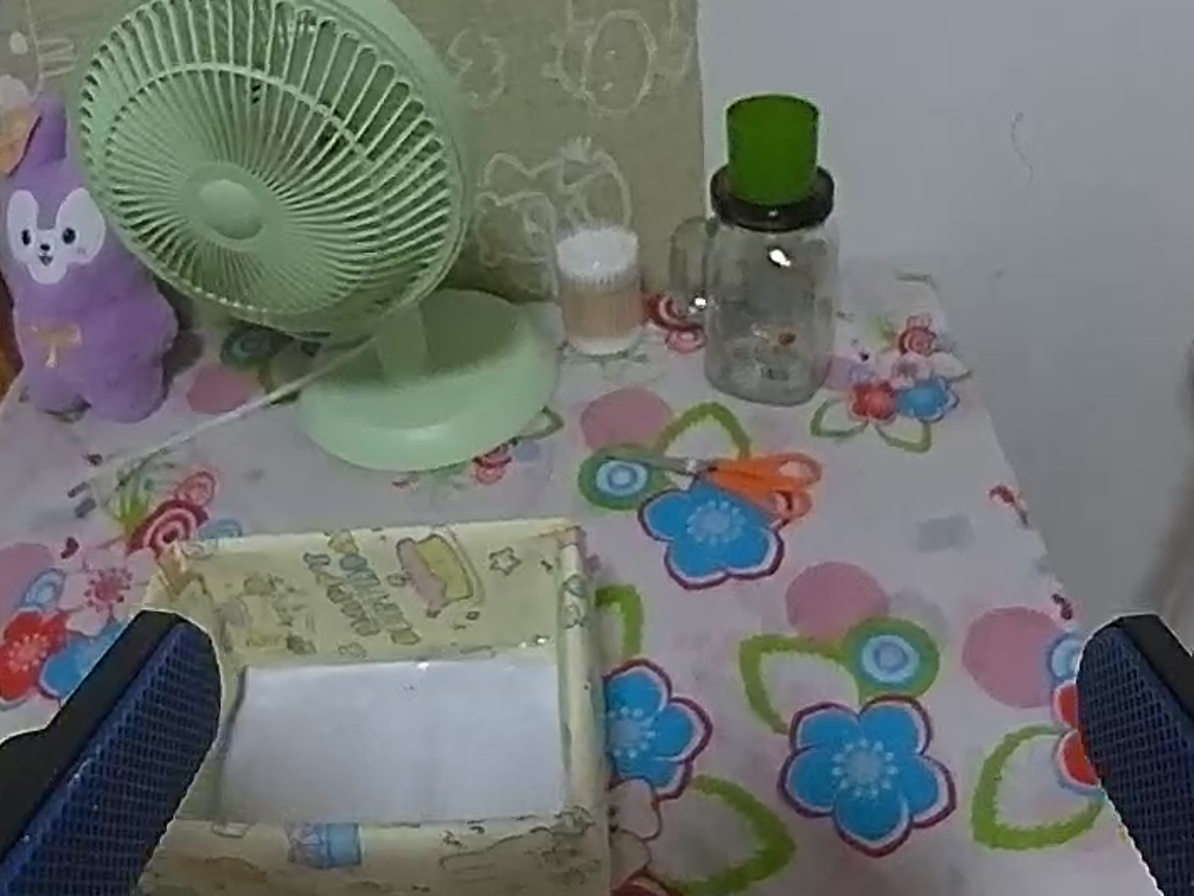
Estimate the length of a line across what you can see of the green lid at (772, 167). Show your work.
Actual size ≈ 6.3 cm
Opposite edges: (772, 95), (772, 208)
Apparent size = 208 − 95 = 113 px
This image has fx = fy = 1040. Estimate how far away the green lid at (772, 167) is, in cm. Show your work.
Distance from the camera = focal length × actual size ÷ apparent size = 1040 × 6.3 ÷ 113 = 58.0 cm
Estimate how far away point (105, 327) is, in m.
0.632
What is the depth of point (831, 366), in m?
0.675
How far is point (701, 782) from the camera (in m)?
0.437
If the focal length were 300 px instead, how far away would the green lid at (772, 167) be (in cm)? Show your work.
Distance from the camera = focal length × actual size ÷ apparent size = 300 × 6.3 ÷ 113 = 16.7 cm
